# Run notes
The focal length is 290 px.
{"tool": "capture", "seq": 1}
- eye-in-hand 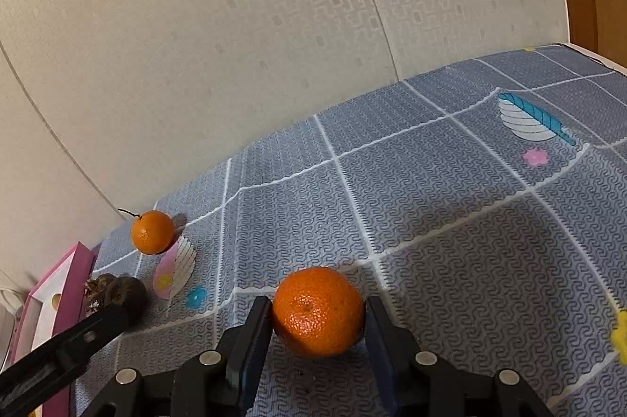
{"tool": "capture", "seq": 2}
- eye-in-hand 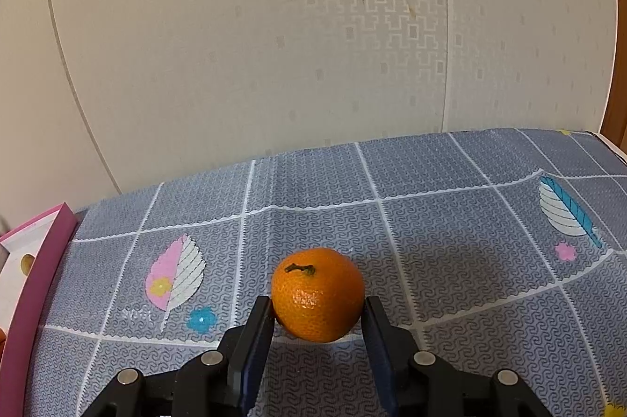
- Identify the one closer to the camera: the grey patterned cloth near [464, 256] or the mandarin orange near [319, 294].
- the mandarin orange
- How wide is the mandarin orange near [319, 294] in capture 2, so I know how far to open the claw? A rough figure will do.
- 37 mm
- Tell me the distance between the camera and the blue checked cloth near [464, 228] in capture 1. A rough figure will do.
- 140 mm
